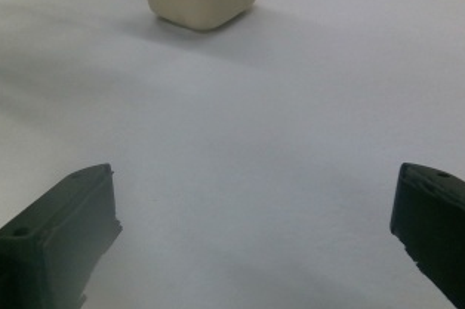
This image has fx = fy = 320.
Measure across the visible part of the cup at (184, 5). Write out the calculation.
Actual span ≈ 9.1 cm
Opposite edges: (148, 5), (252, 5)
Span in pixels = 252 - 148 = 104 px
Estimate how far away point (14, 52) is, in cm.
27.1
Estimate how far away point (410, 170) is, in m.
0.086
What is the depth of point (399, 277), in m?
0.129
